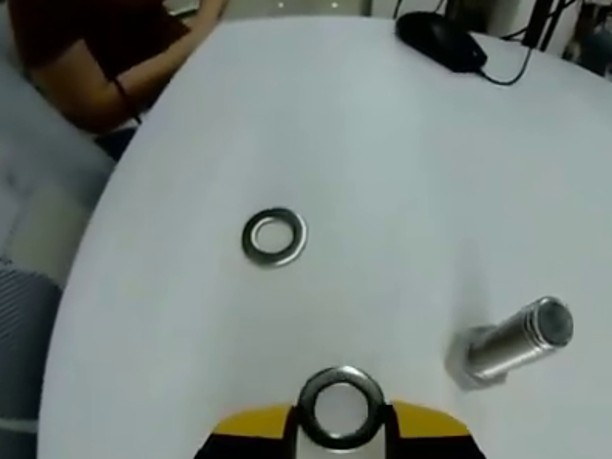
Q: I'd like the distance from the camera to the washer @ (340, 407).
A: 131 millimeters
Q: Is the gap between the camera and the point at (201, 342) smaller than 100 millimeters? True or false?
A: false
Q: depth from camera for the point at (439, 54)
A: 270 millimeters
